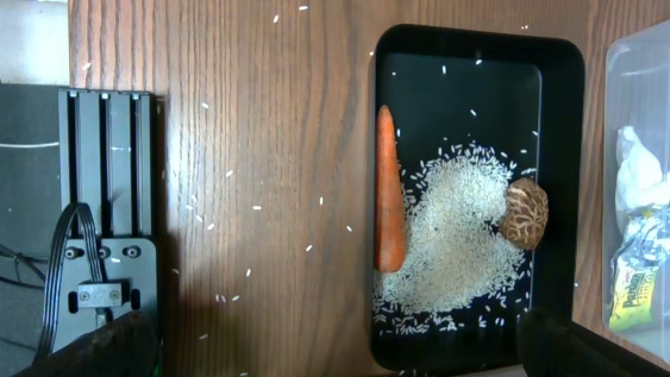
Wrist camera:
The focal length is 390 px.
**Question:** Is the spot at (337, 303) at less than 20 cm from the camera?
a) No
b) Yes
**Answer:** a)

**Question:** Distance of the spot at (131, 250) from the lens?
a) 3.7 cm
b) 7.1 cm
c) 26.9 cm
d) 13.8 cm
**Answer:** c)

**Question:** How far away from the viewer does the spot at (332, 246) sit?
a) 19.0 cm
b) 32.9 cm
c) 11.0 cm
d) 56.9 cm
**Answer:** b)

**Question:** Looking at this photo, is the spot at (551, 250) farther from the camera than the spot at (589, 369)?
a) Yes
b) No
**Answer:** a)

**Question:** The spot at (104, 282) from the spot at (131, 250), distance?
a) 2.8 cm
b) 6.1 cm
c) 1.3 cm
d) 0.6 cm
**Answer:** a)

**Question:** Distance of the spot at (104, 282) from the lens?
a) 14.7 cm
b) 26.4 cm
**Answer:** b)

